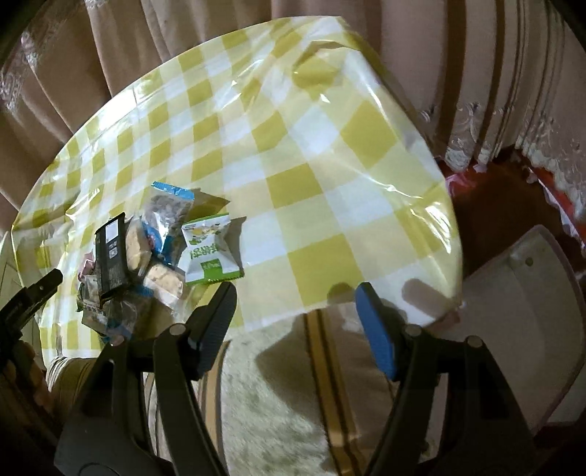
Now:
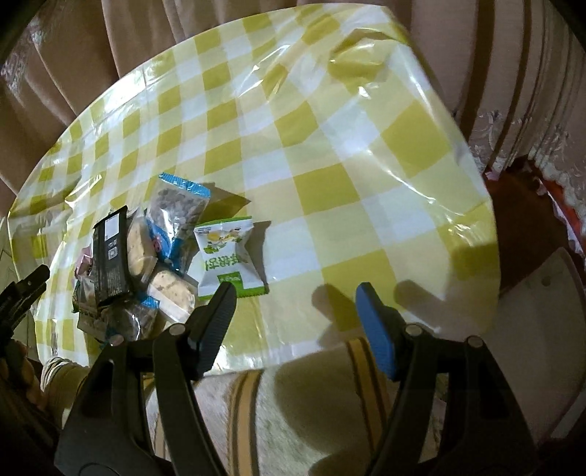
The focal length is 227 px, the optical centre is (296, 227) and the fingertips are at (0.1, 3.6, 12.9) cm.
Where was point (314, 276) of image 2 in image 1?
[281, 260]
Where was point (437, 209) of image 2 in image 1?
[394, 195]
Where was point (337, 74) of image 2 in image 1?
[301, 84]
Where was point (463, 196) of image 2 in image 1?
[417, 179]
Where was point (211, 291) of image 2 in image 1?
[196, 277]
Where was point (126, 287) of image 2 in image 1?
[125, 280]
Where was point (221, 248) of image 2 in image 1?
[203, 240]
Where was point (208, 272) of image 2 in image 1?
[192, 261]
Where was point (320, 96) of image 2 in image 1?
[288, 104]
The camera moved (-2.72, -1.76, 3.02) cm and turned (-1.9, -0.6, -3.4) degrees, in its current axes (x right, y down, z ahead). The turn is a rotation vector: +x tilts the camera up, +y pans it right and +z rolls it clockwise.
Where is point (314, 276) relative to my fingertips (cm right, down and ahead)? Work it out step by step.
In image 1: (281, 260)
Lens distortion: small
With the camera's turn undone = (281, 260) rotated by (1.9, 0.6, 3.4) degrees = (282, 251)
Parallax in x = 282 - 314 = -32 px
Pixels from centre = 282 - 296 = -14 px
Depth = (focal length * move right - pixels from centre * move ahead) / parallax = (227 * (-2.72) - (-14) * 3.02) / (-32) = (-617.44 - (-42.28)) / (-32) = -575.16 / (-32) = 18.0 cm
Right of the camera = (x - centre x) * depth / focal length = (314 - 296) * 18.0 / 227 = 1.4 cm
Down from the camera = (y - centre y) * depth / focal length = (276 - 227) * 18.0 / 227 = 3.9 cm
From the fingertips = (right, down, depth) - fingertips = (1.4, 3.9, 18.0) - (0.1, 3.6, 12.9) = (1.3, 0.3, 5.1) cm
Would closing now pinch that exact spot? no
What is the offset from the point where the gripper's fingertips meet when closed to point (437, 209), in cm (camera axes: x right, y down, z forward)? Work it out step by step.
In image 1: (394, 195)
Lens distortion: too large to triangulate
Depth by eye: about 18.1 cm
Right of the camera: about 13.1 cm
Down from the camera: about -1.7 cm
From the fingertips = (right, down, depth) - fingertips = (13.1, -1.7, 18.1) - (0.1, 3.6, 12.9) = (13.0, -5.3, 5.2) cm
Would closing now pinch that exact spot? no
